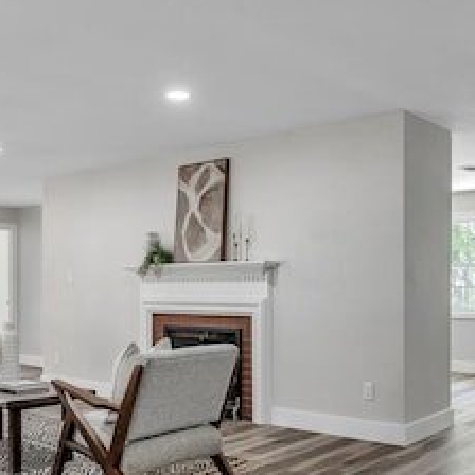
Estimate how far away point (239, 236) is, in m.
5.668
